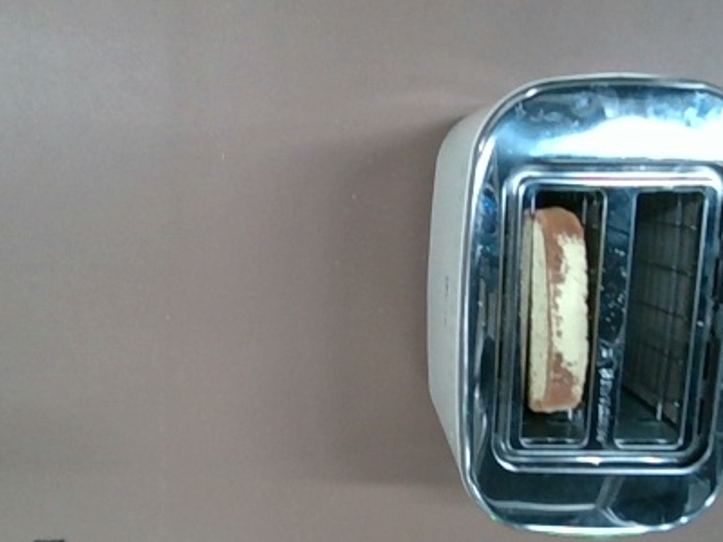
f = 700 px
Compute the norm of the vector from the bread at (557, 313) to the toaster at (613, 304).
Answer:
3.4 cm.
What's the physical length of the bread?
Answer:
11.2 cm.
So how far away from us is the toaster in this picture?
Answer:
37.5 cm.
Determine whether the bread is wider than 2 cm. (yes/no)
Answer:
Yes.
